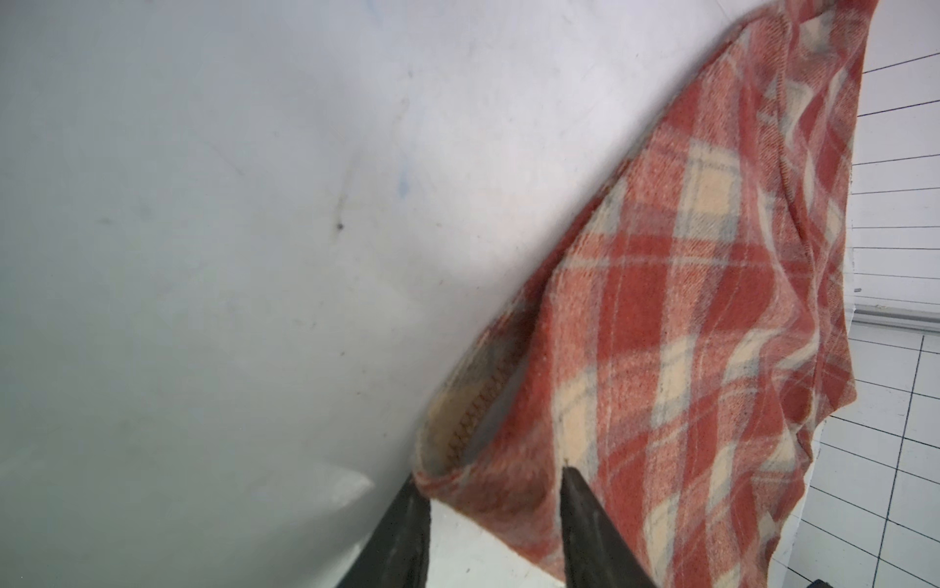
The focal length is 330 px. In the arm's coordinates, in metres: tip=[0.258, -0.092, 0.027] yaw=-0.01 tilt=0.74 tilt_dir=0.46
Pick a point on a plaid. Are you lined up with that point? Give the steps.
Plaid: at (673, 323)
Spot straight below the gripper: (481, 480)
Gap right in the image ~ 0.125 m
Gap up in the image ~ 0.023 m
Image right, in the arm's axes = (cos(yaw), sin(yaw)) = (cos(-0.01), sin(-0.01)) = (1.000, -0.010)
Image up, in the arm's axes = (-sin(yaw), cos(yaw)) = (0.010, 1.000)
Move = gap right * image right + gap up * image up = 0.125 * (1.000, -0.010) + 0.023 * (0.010, 1.000) = (0.125, 0.022) m
Target = tip + move = (0.258, -0.092) + (0.125, 0.022) = (0.383, -0.070) m
Length of the move = sqrt(0.125**2 + 0.022**2) = 0.127 m
Lined up (within 0.02 m)? 0.127 >= 0.02, so no
